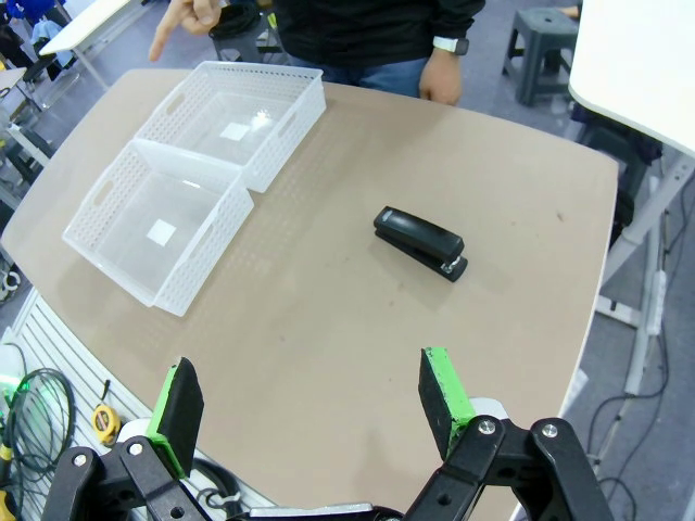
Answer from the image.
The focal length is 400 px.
the black stapler depth value	42 centimetres
the black stapler size along longest axis	12 centimetres
